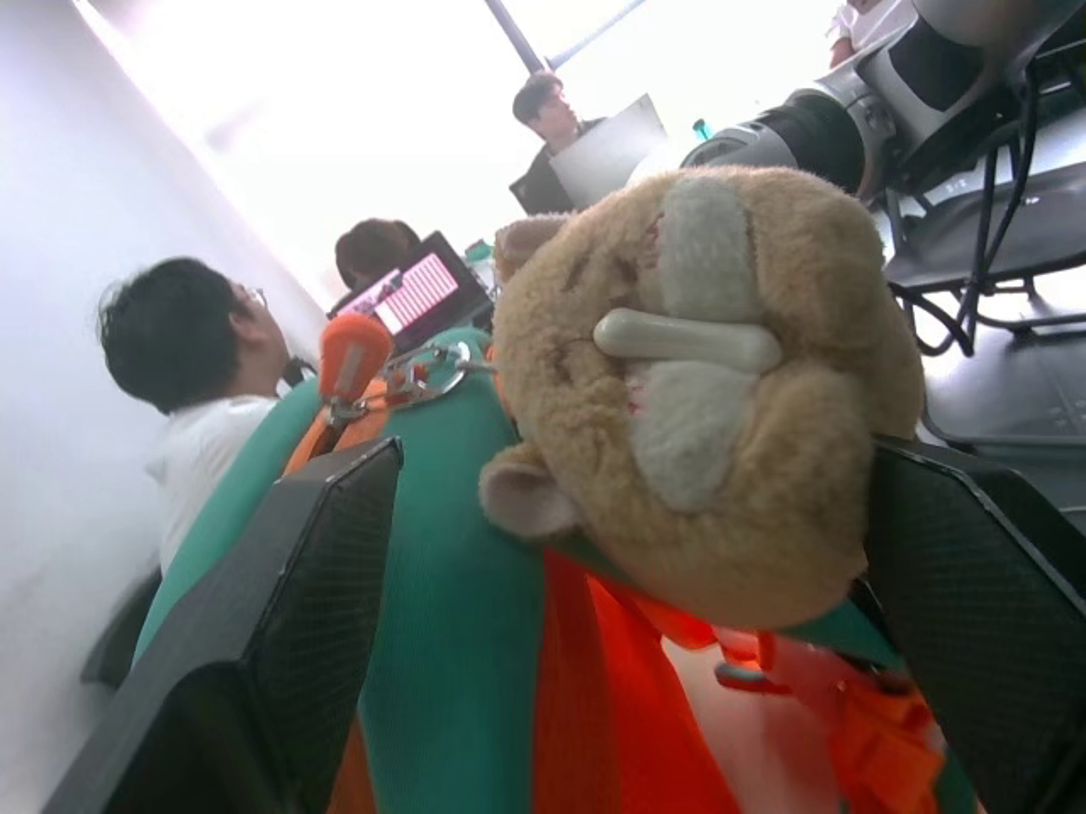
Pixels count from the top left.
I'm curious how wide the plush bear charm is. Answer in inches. Close to 2.6 inches.
